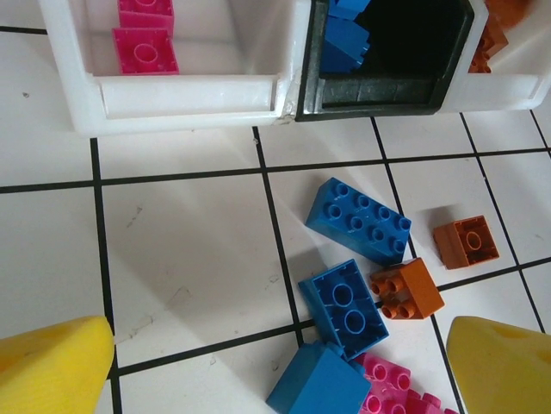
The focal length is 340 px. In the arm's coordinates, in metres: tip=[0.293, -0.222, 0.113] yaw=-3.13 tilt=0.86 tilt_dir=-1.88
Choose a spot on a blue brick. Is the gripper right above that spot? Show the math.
Blue brick: at (318, 379)
Where the gripper would land: (211, 331)
Gap right in the picture: about 0.049 m
Gap up in the picture: about -0.023 m
Picture right, in the arm's axes = (cos(yaw), sin(yaw)) = (cos(-3.13), sin(-3.13)) = (-1.000, -0.012)
Picture up, in the arm's axes = (-sin(yaw), cos(yaw)) = (0.012, -1.000)
Move = gap right * picture right + gap up * picture up = 0.049 * (-1.000, -0.012) + (-0.023) * (0.012, -1.000) = (-0.049, 0.022) m
Target = tip + move = (0.293, -0.222) + (-0.049, 0.022) = (0.244, -0.200) m
Distance to move = sqrt((-0.049)^2 + 0.022^2) = 0.054 m
Lined up (within 0.02 m)? 0.054 >= 0.02, so no
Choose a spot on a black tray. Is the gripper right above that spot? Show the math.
Black tray: at (379, 94)
Where the gripper would land: (211, 331)
Gap right in the picture: about 0.094 m
Gap up in the picture: about 0.149 m
Picture right, in the arm's axes = (cos(yaw), sin(yaw)) = (cos(-3.13), sin(-3.13)) = (-1.000, -0.012)
Picture up, in the arm's axes = (-sin(yaw), cos(yaw)) = (0.012, -1.000)
Move = gap right * picture right + gap up * picture up = 0.094 * (-1.000, -0.012) + 0.149 * (0.012, -1.000) = (-0.092, -0.150) m
Target = tip + move = (0.293, -0.222) + (-0.092, -0.150) = (0.201, -0.372) m
Distance to move = sqrt((-0.092)^2 + (-0.150)^2) = 0.176 m
Lined up (within 0.02 m)? 0.176 >= 0.02, so no
